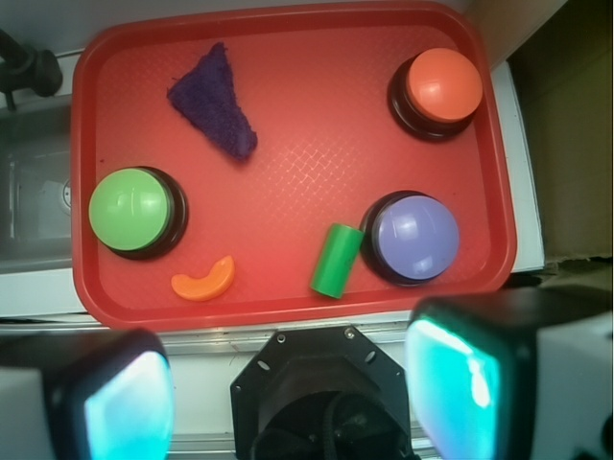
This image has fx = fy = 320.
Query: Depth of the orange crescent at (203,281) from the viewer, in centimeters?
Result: 28.3 cm
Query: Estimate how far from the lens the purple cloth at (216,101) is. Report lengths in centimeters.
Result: 29.6 cm
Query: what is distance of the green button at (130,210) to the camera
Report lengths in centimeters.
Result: 26.3 cm
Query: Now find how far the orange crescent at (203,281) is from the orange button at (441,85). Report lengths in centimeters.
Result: 27.8 cm
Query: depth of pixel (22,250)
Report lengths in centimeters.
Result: 30.0 cm
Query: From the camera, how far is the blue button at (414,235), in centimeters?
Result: 26.5 cm
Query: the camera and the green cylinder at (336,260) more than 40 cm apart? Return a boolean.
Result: false
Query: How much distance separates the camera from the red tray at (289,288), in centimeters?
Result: 29.3 cm
